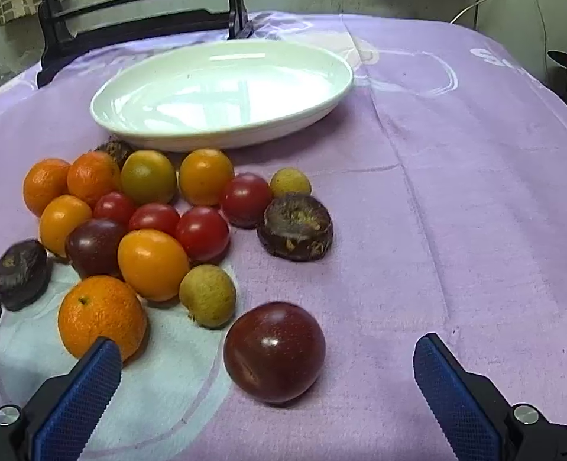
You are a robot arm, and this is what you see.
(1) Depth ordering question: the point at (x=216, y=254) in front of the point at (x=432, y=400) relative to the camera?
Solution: no
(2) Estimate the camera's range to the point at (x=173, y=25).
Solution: Roughly 49.6 cm from the viewpoint.
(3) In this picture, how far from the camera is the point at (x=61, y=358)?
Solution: Depth: 15.5 cm.
